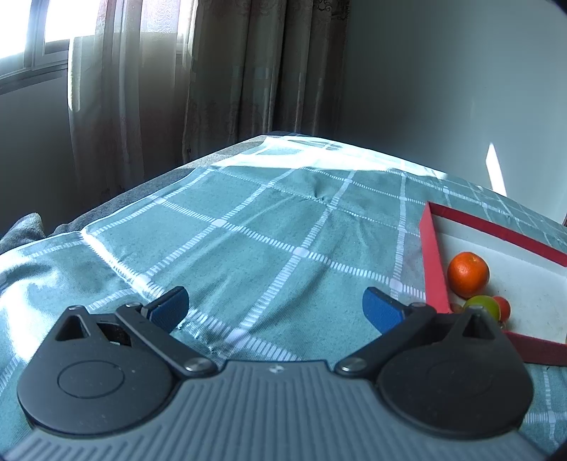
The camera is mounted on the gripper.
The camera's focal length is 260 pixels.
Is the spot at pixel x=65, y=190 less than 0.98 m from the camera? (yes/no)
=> Yes
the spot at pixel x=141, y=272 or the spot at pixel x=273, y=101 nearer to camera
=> spot at pixel x=141, y=272
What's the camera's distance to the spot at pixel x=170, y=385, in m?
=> 0.050
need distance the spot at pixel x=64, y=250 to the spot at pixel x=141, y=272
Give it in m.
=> 0.087
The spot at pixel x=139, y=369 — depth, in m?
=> 0.053
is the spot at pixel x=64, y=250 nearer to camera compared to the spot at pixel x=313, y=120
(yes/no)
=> Yes
